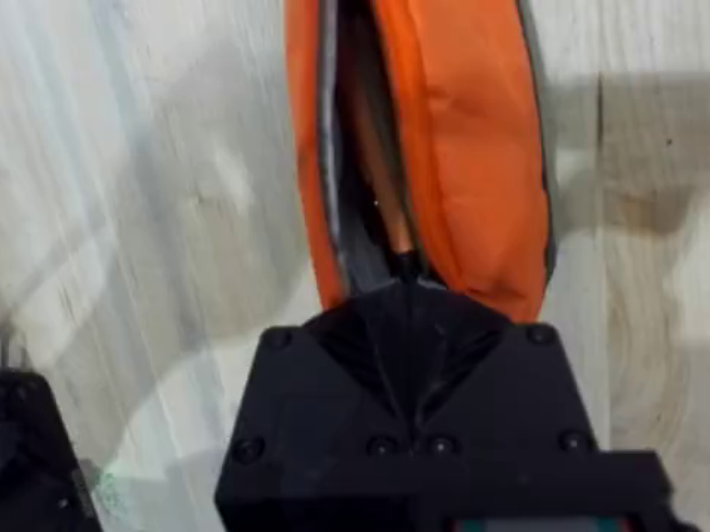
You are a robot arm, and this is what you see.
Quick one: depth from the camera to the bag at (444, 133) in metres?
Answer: roughly 0.175 m
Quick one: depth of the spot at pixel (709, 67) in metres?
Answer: roughly 0.197 m
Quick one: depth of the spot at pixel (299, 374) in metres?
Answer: roughly 0.155 m
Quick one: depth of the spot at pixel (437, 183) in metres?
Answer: roughly 0.188 m
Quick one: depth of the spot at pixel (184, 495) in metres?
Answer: roughly 0.401 m
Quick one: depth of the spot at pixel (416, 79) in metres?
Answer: roughly 0.160 m
